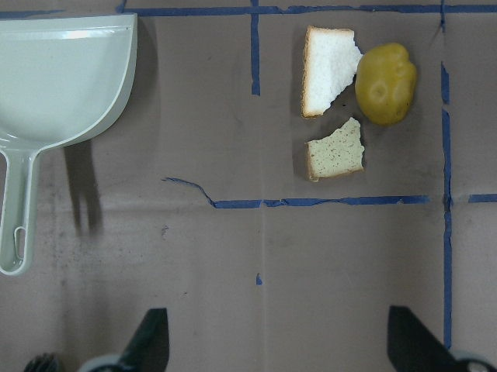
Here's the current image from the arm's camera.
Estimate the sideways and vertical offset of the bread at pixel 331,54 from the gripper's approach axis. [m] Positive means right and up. +0.084, +0.183
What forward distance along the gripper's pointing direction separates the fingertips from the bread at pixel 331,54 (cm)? 29.1
